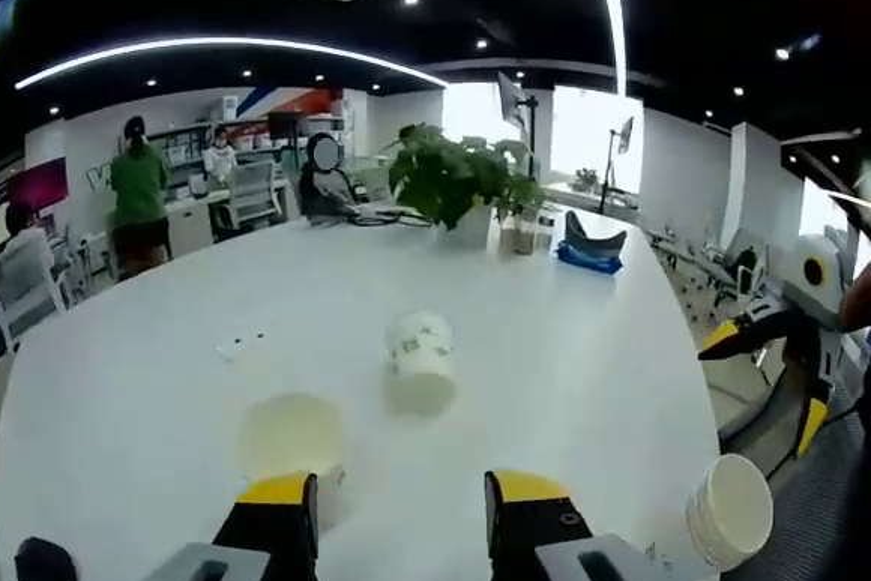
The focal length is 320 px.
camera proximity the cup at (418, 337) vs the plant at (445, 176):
cup
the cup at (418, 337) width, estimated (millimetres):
56
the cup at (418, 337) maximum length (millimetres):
98
